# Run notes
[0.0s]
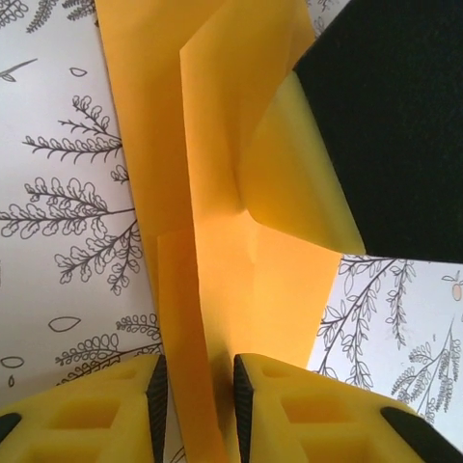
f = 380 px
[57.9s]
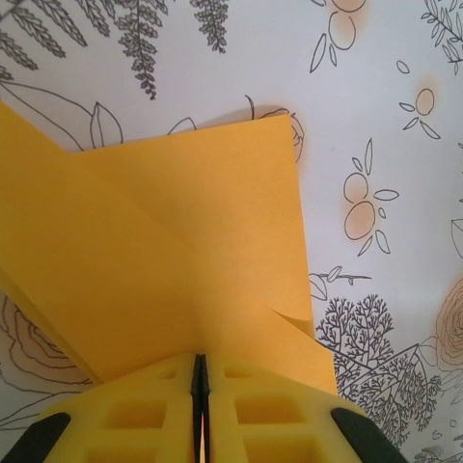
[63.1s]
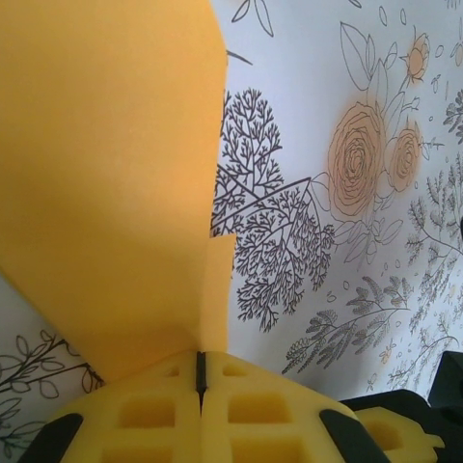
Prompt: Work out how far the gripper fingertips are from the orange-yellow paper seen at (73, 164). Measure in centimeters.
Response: 6 cm

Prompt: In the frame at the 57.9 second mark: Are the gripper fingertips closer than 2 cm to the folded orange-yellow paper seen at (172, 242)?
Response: no

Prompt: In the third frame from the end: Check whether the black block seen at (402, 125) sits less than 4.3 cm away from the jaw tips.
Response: no

